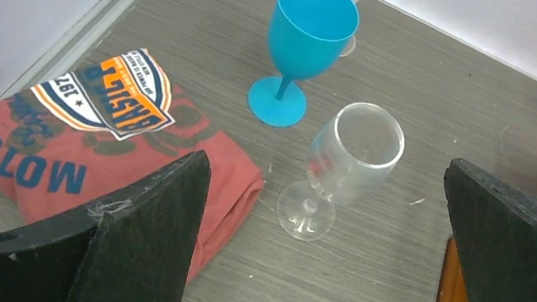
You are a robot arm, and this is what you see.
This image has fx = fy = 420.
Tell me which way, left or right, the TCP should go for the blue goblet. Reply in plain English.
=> Should be left.
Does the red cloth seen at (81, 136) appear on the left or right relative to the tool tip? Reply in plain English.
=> Left, that's it.
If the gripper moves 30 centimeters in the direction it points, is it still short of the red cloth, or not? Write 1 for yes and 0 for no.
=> 0
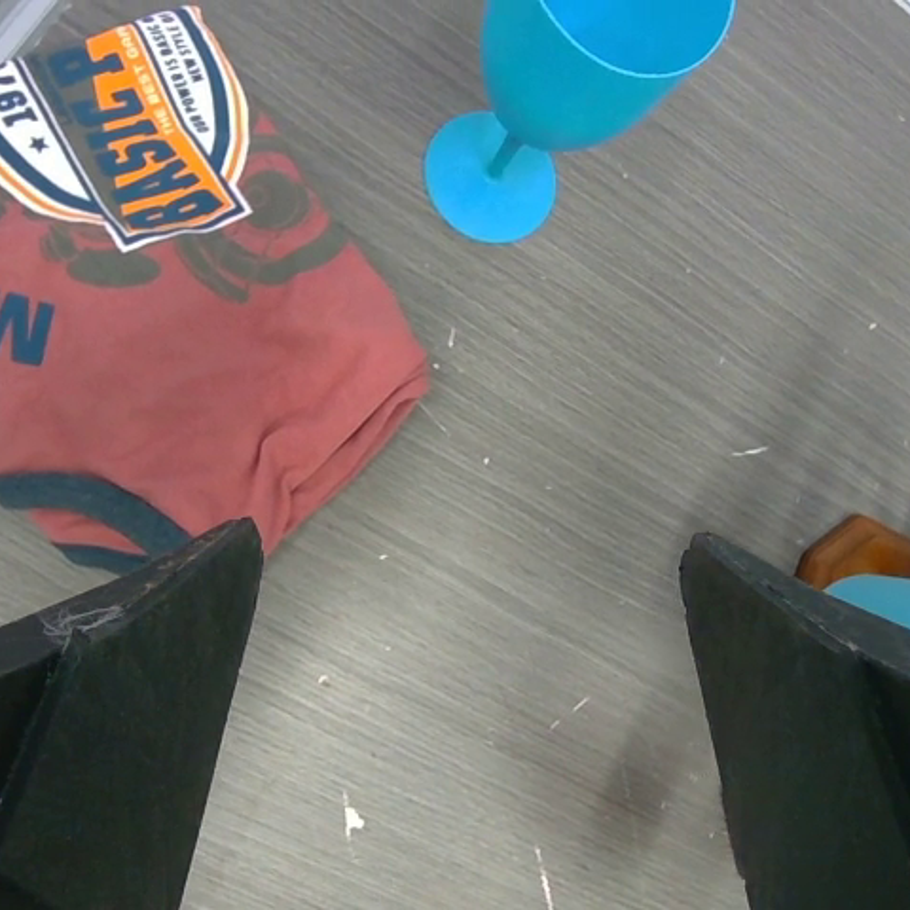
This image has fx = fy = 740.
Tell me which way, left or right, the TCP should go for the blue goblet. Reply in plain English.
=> Should be right.
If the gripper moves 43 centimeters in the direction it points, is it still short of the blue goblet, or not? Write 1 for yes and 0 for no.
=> 0
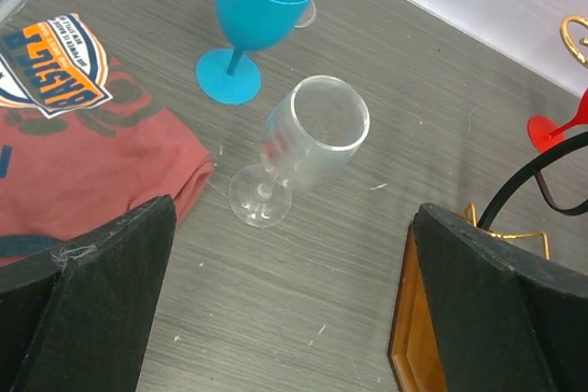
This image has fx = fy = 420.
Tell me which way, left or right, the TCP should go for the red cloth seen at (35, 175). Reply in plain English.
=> Should be left.
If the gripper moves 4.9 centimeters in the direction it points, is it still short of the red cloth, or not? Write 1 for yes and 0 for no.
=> 1
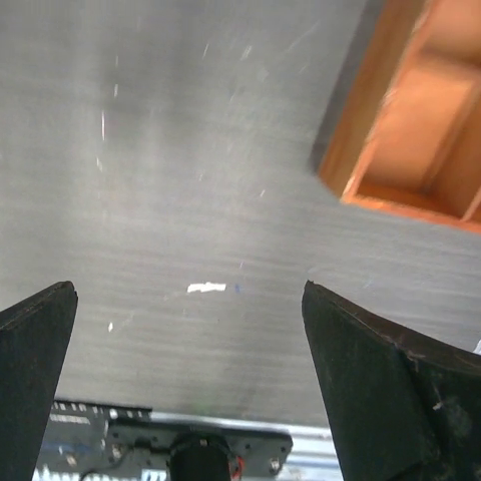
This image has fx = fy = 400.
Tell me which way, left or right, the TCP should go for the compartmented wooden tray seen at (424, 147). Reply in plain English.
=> Should be right.
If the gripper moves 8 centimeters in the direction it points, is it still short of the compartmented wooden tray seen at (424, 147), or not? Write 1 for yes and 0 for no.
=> 1
